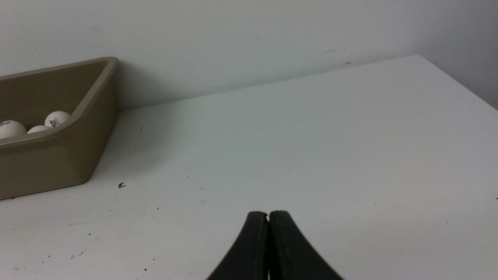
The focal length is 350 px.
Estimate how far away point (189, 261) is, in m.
0.311
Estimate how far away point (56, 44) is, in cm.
52.5
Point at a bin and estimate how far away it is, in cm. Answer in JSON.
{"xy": [50, 163], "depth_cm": 39.3}
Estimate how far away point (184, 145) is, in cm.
46.8
